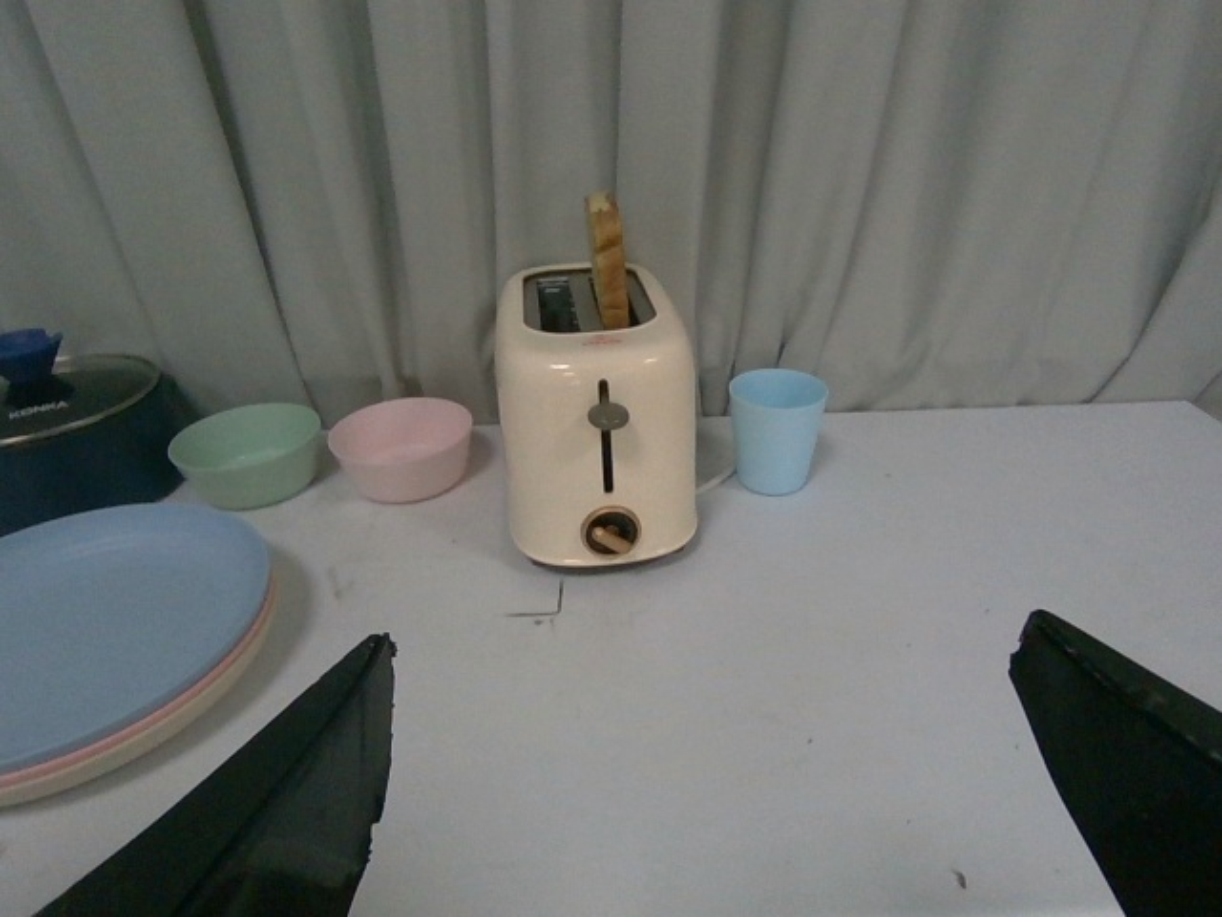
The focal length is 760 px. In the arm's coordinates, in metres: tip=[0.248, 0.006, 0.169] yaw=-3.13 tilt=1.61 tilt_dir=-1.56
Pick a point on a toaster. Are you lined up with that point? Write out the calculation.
Toaster: at (596, 402)
Spot straight below the gripper: below the image
Gap right in the image: about -0.021 m
Gap up in the image: about 0.348 m
Image right, in the arm's axes = (cos(yaw), sin(yaw)) = (cos(-3.13), sin(-3.13)) = (-1.000, -0.012)
Image up, in the arm's axes = (-sin(yaw), cos(yaw)) = (0.012, -1.000)
Move = gap right * image right + gap up * image up = -0.021 * (-1.000, -0.012) + 0.348 * (0.012, -1.000) = (0.025, -0.348) m
New position = tip + move = (0.248, 0.006) + (0.025, -0.348) = (0.273, -0.342) m
Distance to move = sqrt(0.025^2 + (-0.348)^2) = 0.349 m
Lined up (within 0.02 m)? 0.349 >= 0.02, so no
